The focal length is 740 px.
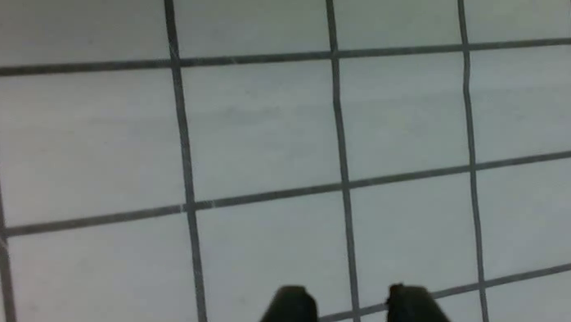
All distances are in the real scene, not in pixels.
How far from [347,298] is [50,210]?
0.09 meters

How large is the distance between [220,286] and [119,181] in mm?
41

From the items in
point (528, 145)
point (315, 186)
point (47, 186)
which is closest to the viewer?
point (47, 186)

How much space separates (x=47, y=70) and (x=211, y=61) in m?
0.04

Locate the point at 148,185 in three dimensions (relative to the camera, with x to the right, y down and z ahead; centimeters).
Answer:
(-3.7, 0.7, 20.2)

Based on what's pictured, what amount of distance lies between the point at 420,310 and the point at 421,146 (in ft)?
0.44

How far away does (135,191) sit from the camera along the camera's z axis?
0.660 feet

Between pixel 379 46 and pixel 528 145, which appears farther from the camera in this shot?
pixel 528 145

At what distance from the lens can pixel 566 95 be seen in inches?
10.05

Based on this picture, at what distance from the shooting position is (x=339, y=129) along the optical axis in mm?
223

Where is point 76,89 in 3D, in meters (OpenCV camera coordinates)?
(-0.054, -0.018, 0.195)

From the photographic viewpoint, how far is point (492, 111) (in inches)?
9.59

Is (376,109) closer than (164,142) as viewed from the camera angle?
No

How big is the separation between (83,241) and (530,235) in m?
0.15

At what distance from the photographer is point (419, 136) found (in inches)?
9.18

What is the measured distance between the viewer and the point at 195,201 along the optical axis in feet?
0.68

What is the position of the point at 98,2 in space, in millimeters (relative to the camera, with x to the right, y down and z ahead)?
(-48, -41, 196)

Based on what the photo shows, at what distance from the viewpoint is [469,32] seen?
23.9 centimetres

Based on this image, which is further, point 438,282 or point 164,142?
point 438,282

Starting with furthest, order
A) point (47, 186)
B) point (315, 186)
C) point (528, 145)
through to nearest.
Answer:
point (528, 145) → point (315, 186) → point (47, 186)

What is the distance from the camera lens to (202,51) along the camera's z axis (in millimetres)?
207

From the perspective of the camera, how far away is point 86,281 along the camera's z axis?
197mm

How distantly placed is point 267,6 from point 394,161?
6.2 centimetres
